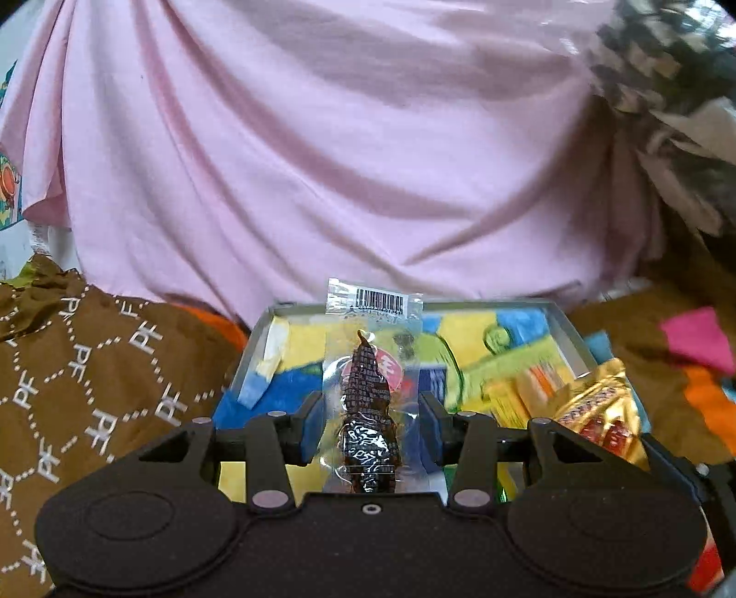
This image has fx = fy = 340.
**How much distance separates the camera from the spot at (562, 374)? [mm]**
326 millimeters

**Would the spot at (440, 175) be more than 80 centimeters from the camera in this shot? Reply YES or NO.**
NO

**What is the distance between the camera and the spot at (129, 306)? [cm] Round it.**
30 centimeters

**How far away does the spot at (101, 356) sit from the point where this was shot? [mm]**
234 millimeters

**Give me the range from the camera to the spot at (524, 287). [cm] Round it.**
39 centimeters

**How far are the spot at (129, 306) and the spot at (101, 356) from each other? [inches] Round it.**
3 inches

